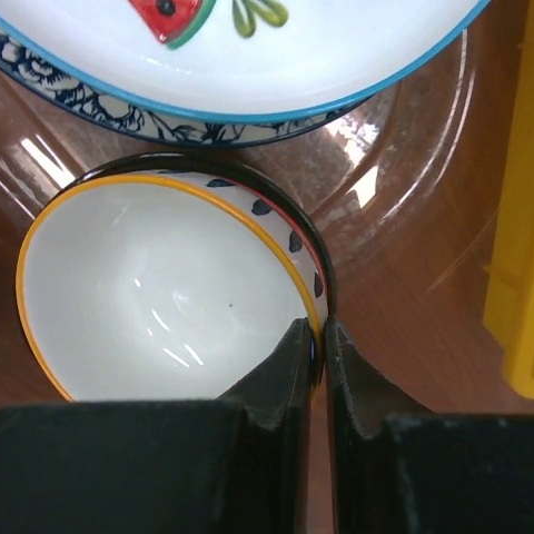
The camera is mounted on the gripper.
Prompt: To set a cup down right next to the blue floral plate at (10, 56), which side of the image should it go on, right or left?
Response: left

Prompt: Which vertical line of a 3x3 composition grid lies farther from the yellow-rimmed bowl at (156, 294): right or left?
Response: right

Prompt: To drag the blue floral plate at (10, 56) toward the middle of the image, which side of it do you hold, left or right?
Response: right

Prompt: With pixel columns counted from the left edge, is the yellow-rimmed bowl at (156, 294)'s column minus the centre column negative or positive?
Response: negative

